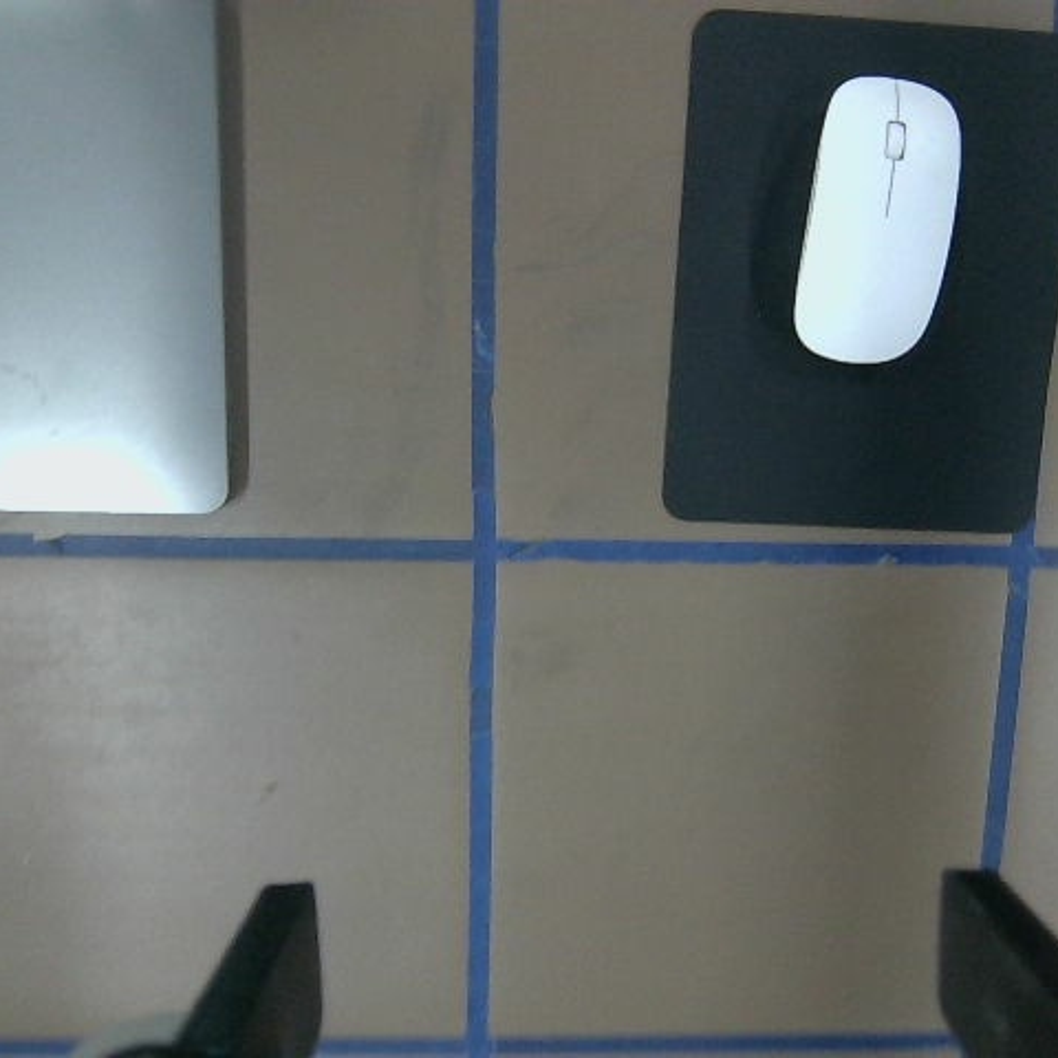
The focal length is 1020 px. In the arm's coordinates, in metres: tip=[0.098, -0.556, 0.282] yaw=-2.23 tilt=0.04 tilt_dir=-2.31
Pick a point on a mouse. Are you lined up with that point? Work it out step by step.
Mouse: pixel (882, 203)
Where the gripper would land: (554, 599)
Error right in the image ≈ 0.130 m
Error up in the image ≈ 0.160 m
Image right, in the arm's axes = (cos(yaw), sin(yaw)) = (cos(-2.23), sin(-2.23)) = (-0.612, -0.790)
Image up, in the arm's axes = (-sin(yaw), cos(yaw)) = (0.790, -0.612)
Move = error right × image right + error up × image up = 0.130 × (-0.612, -0.790) + 0.160 × (0.790, -0.612) = (0.047, -0.201) m
Target = tip + move = (0.098, -0.556) + (0.047, -0.201) = (0.145, -0.757) m
Length of the move = √(0.047² + (-0.201)²) = 0.206 m
Lined up (within 0.02 m)? 0.206 ≥ 0.02, so no
